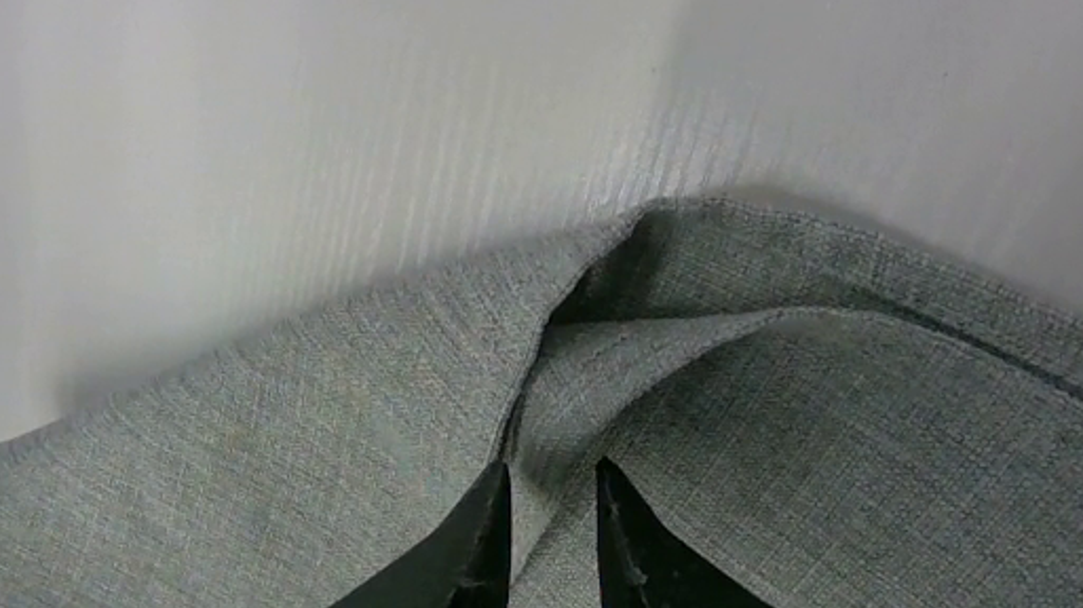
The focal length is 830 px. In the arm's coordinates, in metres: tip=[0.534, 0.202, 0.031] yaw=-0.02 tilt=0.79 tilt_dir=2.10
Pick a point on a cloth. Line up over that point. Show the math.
Cloth: at (887, 438)
Where the gripper would land: (553, 474)
Error right in the image ~ 0.055 m
Error up in the image ~ 0.011 m
Image right, in the arm's axes = (cos(yaw), sin(yaw)) = (cos(-0.02), sin(-0.02)) = (1.000, -0.020)
Image up, in the arm's axes = (-sin(yaw), cos(yaw)) = (0.020, 1.000)
Move = error right * image right + error up * image up = 0.055 * (1.000, -0.020) + 0.011 * (0.020, 1.000) = (0.055, 0.010) m
Goal = tip + move = (0.534, 0.202) + (0.055, 0.010) = (0.589, 0.212) m
Length of the move = sqrt(0.055**2 + 0.010**2) = 0.056 m
Lined up before the move (within 0.02 m)? 0.056 >= 0.02, so no
